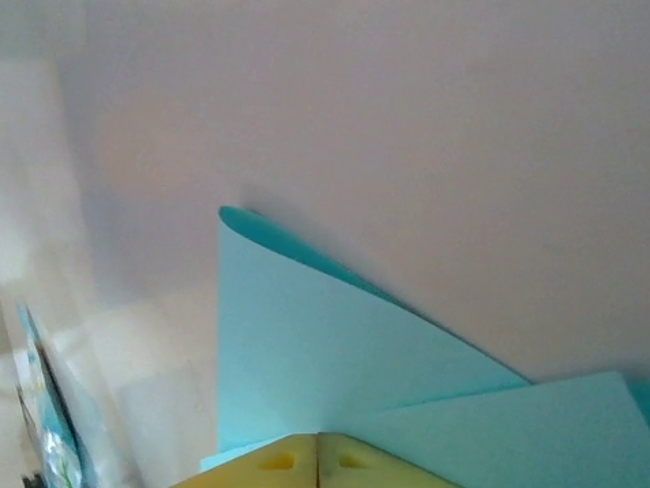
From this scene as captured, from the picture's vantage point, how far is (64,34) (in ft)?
0.60

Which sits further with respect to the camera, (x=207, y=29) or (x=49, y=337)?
(x=49, y=337)

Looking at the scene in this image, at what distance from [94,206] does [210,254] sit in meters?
0.10

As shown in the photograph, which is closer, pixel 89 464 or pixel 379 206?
pixel 379 206

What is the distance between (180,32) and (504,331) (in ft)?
0.30

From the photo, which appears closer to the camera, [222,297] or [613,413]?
[613,413]

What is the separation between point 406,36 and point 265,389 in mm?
73

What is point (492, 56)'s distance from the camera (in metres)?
0.06

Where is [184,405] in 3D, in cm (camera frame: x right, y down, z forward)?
(-4.2, 4.9, 15.8)

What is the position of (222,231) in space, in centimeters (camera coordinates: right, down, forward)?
(-2.0, -0.2, 10.6)

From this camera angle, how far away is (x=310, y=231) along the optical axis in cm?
8.9

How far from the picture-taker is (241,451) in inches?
4.88

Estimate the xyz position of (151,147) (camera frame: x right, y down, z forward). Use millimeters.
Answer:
(-45, -25, 138)

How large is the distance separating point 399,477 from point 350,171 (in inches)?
1.72

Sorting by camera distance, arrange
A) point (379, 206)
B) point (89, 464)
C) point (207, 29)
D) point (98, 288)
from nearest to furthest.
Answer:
point (379, 206) < point (207, 29) < point (98, 288) < point (89, 464)

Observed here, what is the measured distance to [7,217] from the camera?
1.352ft

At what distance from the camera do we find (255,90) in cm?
9.4

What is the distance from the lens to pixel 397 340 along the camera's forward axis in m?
0.07

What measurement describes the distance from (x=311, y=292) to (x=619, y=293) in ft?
0.16

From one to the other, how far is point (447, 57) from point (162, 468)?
184mm

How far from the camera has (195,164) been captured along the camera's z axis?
0.12 metres

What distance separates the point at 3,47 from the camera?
27.8 centimetres

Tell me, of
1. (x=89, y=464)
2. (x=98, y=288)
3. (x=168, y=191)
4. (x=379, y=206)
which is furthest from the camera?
(x=89, y=464)
